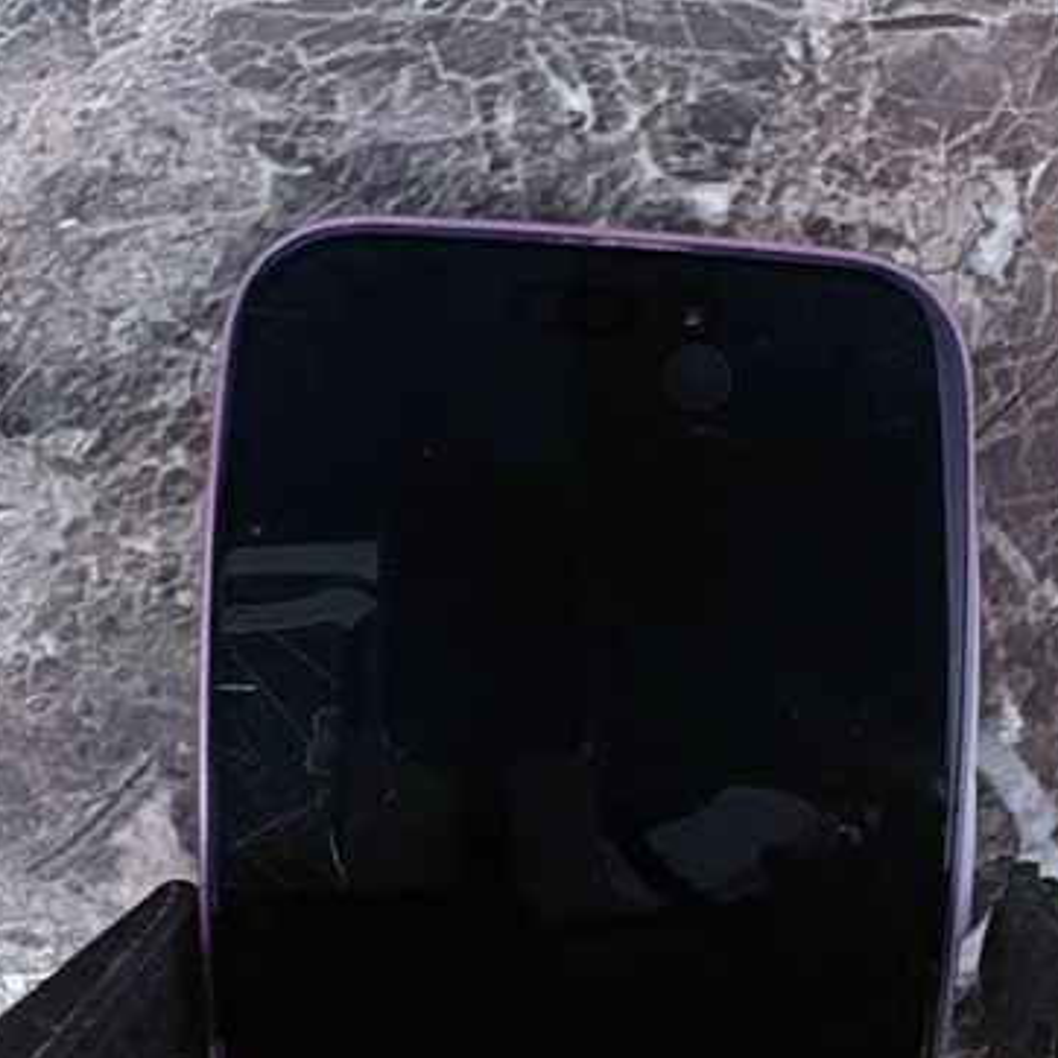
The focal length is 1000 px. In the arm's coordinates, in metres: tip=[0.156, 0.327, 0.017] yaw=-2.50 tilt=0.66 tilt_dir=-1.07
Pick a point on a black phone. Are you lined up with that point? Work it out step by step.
Black phone: at (591, 585)
Spot straight below the gripper: (611, 949)
Error right in the picture ≈ -0.003 m
Error up in the picture ≈ 0.037 m
Picture right, in the arm's axes = (cos(yaw), sin(yaw)) = (cos(-2.50), sin(-2.50)) = (-0.801, -0.598)
Picture up, in the arm's axes = (-sin(yaw), cos(yaw)) = (0.598, -0.801)
Move = error right · picture right + error up · picture up = -0.003 · (-0.801, -0.598) + 0.037 · (0.598, -0.801) = (0.025, -0.028) m
Target = tip + move = (0.156, 0.327) + (0.025, -0.028) = (0.181, 0.299) m
Length of the move = √(0.025² + (-0.028)²) = 0.038 m
Lined up (within 0.02 m)? 0.038 ≥ 0.02, so no
